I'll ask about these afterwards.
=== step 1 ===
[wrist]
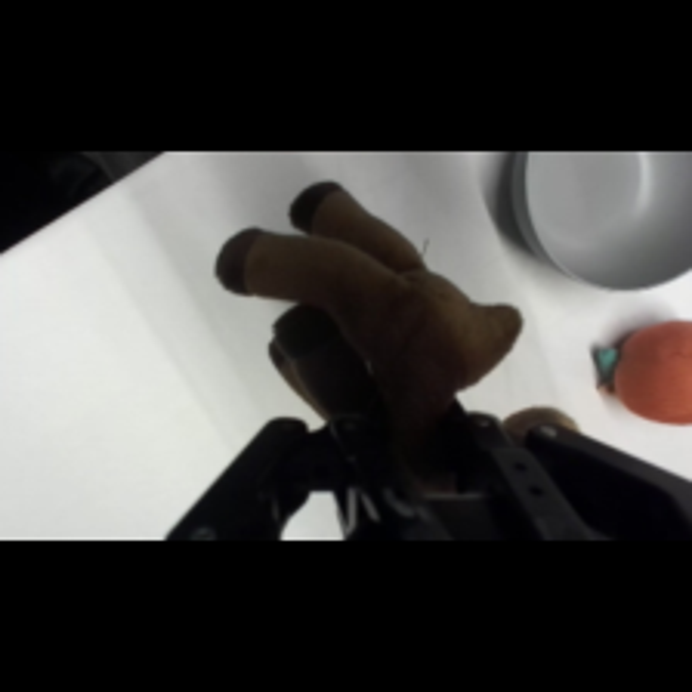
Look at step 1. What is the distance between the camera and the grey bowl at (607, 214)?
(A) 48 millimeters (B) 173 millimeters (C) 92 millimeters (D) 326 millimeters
D
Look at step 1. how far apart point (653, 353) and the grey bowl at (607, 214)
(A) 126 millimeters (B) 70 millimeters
A
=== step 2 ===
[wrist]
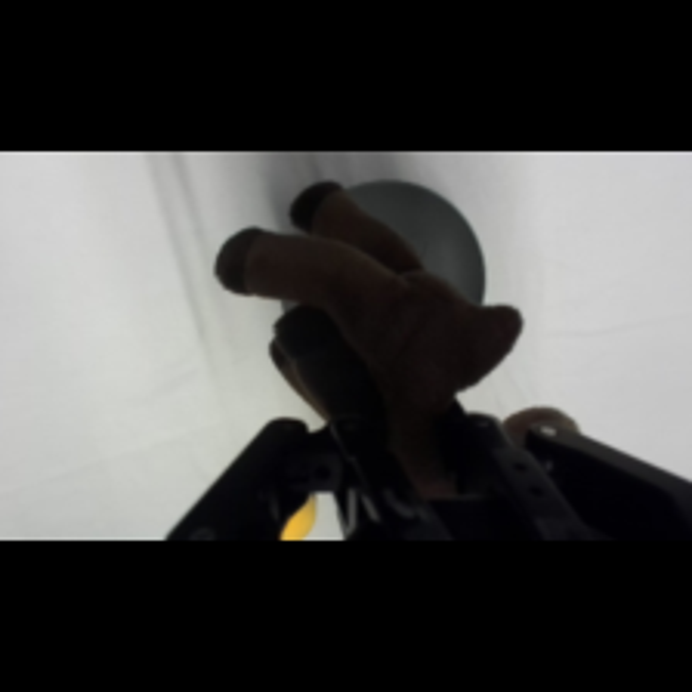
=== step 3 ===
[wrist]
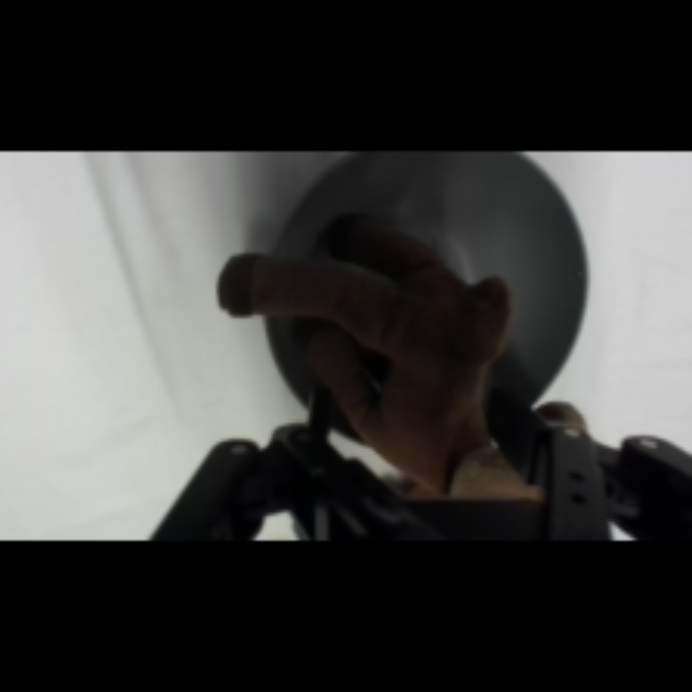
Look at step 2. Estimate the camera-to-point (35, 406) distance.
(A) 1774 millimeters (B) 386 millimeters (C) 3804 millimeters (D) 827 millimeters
B
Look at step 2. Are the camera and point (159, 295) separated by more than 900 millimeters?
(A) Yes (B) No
B
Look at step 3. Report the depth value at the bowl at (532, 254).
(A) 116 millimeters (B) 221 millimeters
B
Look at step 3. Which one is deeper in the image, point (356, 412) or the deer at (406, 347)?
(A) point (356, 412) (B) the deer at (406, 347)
A
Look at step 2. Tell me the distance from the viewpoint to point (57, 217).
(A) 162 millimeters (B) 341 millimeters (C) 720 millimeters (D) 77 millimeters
B
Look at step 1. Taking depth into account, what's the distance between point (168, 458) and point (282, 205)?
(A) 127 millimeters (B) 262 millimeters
B
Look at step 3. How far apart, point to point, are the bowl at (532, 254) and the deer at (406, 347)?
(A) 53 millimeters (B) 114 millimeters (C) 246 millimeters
B
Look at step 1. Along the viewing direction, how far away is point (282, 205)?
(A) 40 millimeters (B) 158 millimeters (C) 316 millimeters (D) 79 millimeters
C
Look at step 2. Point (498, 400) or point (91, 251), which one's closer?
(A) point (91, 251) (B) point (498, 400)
A
